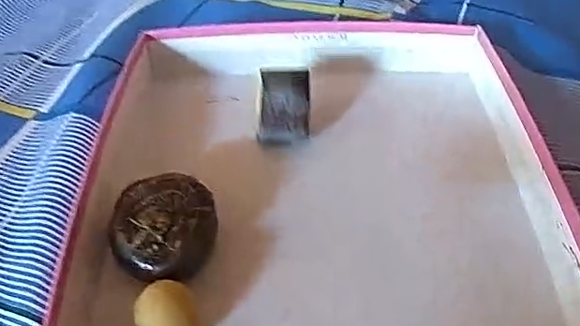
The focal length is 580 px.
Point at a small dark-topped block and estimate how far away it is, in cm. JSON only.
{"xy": [285, 104], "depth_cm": 24.4}
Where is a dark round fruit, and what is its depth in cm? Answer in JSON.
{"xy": [165, 229], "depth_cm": 20.0}
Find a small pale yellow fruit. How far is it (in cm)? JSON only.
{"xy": [165, 318], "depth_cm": 17.9}
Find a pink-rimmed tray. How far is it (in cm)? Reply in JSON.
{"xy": [579, 246], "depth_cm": 20.6}
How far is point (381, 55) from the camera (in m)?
0.314
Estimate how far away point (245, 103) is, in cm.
29.1
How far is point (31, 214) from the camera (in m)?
0.220
